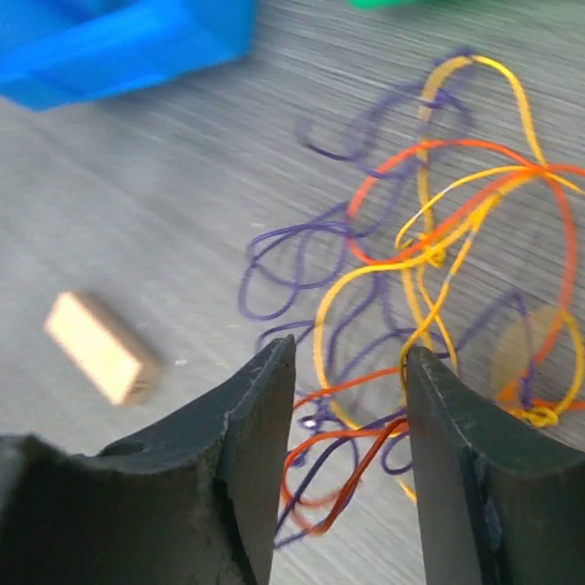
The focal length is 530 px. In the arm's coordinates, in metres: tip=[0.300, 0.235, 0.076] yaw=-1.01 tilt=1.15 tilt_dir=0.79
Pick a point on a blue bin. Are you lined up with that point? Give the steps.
Blue bin: pixel (53, 51)
Spot straight below the gripper: (423, 368)
Gap right in the image ~ -0.164 m
Gap up in the image ~ 0.153 m
Image right, in the arm's axes = (cos(yaw), sin(yaw)) = (cos(-1.01), sin(-1.01)) = (0.532, -0.847)
Image up, in the arm's axes = (-sin(yaw), cos(yaw)) = (0.847, 0.532)
Move = gap right * image right + gap up * image up = -0.164 * (0.532, -0.847) + 0.153 * (0.847, 0.532) = (0.042, 0.220) m
New position = tip + move = (0.300, 0.235) + (0.042, 0.220) = (0.342, 0.455) m
Length of the move = sqrt(0.042**2 + 0.220**2) = 0.224 m
Lined up (within 0.02 m)? 0.224 >= 0.02, so no
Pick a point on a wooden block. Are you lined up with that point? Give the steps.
Wooden block: pixel (102, 346)
Spot straight below the gripper: (423, 368)
Gap right in the image ~ -0.166 m
Gap up in the image ~ 0.014 m
Image right, in the arm's axes = (cos(yaw), sin(yaw)) = (cos(-1.01), sin(-1.01)) = (0.532, -0.847)
Image up, in the arm's axes = (-sin(yaw), cos(yaw)) = (0.847, 0.532)
Move = gap right * image right + gap up * image up = -0.166 * (0.532, -0.847) + 0.014 * (0.847, 0.532) = (-0.076, 0.148) m
New position = tip + move = (0.300, 0.235) + (-0.076, 0.148) = (0.224, 0.383) m
Length of the move = sqrt((-0.076)**2 + 0.148**2) = 0.166 m
Lined up (within 0.02 m)? 0.166 >= 0.02, so no
